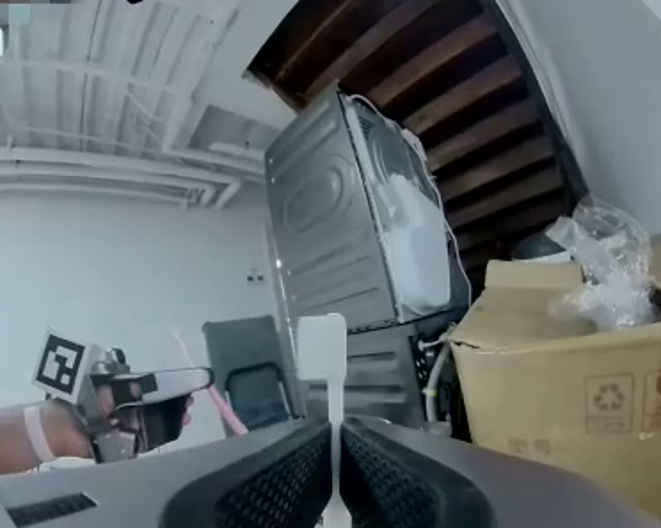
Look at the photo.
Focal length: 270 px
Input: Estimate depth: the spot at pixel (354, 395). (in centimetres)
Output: That's 77.1 centimetres.
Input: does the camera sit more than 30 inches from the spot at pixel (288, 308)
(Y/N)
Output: Y
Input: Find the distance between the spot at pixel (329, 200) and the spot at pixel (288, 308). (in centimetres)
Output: Best guess: 43.2 centimetres.
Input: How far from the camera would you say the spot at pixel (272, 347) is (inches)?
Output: 88.3 inches, roughly.
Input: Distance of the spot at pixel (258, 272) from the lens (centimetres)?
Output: Roughly 257.6 centimetres.
